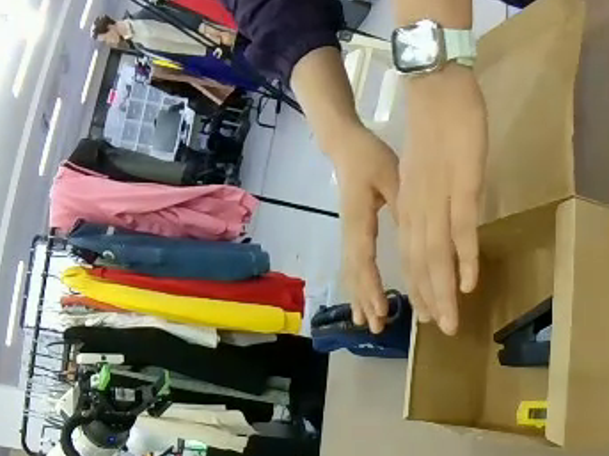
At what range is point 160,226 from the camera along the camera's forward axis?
216.5cm

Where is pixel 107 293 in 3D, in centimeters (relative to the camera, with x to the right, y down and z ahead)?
(-61.5, 19.3, 193.6)

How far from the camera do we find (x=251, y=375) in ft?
6.610

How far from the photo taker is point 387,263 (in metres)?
0.939

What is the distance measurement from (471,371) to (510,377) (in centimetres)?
5.2

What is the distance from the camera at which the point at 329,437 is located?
3.344ft

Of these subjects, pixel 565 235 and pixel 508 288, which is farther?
pixel 508 288

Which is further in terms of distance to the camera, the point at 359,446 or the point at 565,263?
the point at 359,446

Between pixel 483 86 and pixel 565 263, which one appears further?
pixel 483 86

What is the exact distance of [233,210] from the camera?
7.284ft

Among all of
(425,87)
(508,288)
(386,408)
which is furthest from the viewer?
(386,408)

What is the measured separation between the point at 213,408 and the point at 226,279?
424 mm

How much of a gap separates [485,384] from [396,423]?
20.3cm

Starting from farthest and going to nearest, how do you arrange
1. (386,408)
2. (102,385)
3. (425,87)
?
(102,385), (386,408), (425,87)

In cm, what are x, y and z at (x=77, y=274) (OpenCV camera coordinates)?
(-73.5, 13.5, 199.1)

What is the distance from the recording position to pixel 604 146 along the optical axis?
531 millimetres

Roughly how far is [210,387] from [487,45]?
160.0 centimetres

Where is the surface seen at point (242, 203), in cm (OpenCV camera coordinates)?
(-21.6, -8.8, 223.3)

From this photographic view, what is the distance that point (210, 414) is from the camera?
2002 millimetres

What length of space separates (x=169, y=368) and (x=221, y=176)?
5929 millimetres

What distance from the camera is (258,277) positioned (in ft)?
6.878

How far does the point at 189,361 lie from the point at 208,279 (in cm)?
26.7

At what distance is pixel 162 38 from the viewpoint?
4363 mm
